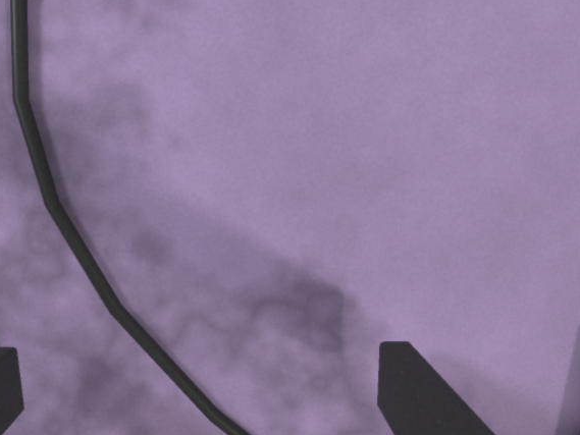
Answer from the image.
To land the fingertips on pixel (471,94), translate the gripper 76 mm right, 76 mm up and 21 mm forward.
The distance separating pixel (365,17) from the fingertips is 108 mm.
